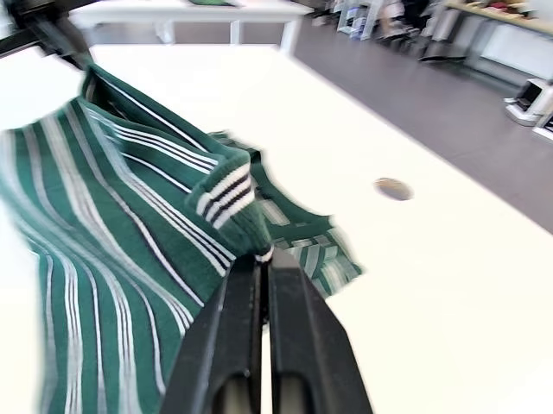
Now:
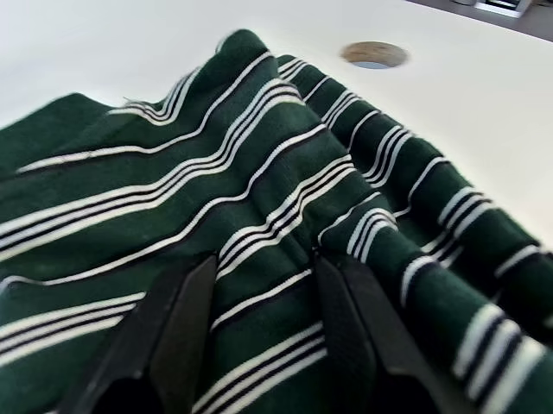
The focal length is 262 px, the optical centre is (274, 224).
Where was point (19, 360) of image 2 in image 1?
moved
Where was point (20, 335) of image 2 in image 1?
moved
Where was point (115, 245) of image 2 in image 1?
moved
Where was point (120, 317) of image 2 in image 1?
moved
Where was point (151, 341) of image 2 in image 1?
on the gripper
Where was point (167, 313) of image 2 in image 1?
on the gripper
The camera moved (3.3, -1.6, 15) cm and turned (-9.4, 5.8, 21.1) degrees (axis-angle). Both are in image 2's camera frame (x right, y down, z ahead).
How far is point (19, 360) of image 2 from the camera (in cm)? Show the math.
Match in image 1: it moved, so can't triangulate
Estimated depth ≈ 7.1 cm
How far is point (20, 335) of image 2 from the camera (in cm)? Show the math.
Match in image 1: it moved, so can't triangulate
Estimated depth ≈ 7.4 cm
